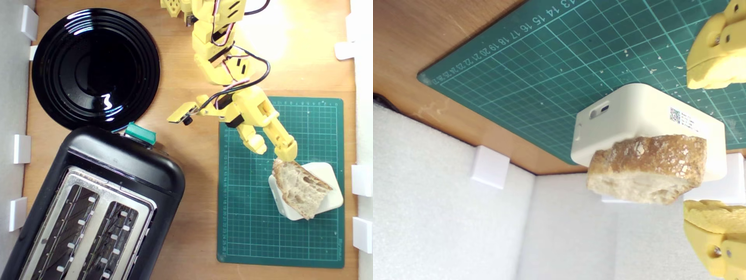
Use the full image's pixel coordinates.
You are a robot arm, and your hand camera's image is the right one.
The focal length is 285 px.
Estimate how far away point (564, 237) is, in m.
0.550
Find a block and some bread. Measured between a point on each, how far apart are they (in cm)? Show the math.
Block: at (640, 112), depth ≈ 27.0 cm
Bread: at (646, 167), depth ≈ 23.6 cm
Gap in the image plane ≈ 4.9 cm
Depth gap = 27.0 − 23.6 = 3.4 cm
Distance = √(gap in the image plane² + depth gap²) = √(4.9² + 3.4²) = 6.0 cm
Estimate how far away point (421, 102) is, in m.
0.432
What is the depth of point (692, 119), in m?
0.297
